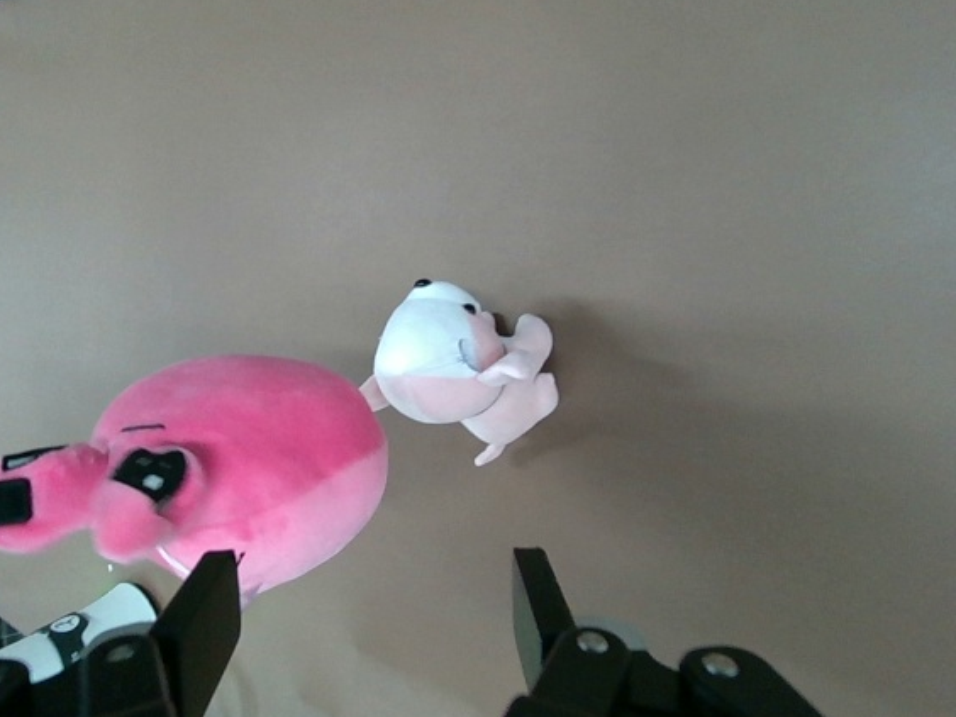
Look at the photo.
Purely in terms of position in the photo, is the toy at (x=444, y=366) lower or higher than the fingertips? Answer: Higher.
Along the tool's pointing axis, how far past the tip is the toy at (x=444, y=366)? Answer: 322 millimeters.
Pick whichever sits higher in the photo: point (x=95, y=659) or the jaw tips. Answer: The jaw tips.
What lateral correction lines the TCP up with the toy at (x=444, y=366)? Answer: 34 millimeters right.
